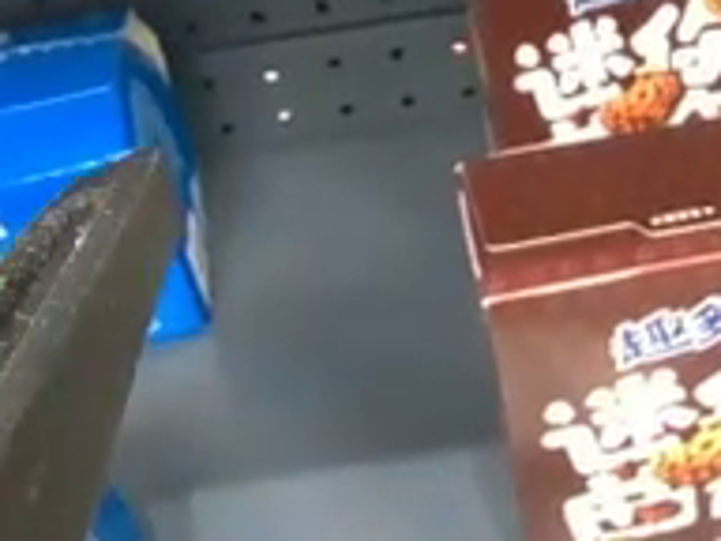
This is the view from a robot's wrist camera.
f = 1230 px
depth of the surface at x=193, y=302: 454 mm
3D distance between the surface at x=347, y=362 and the surface at x=242, y=159: 123 mm
the surface at x=655, y=385 depth (from camera): 289 mm
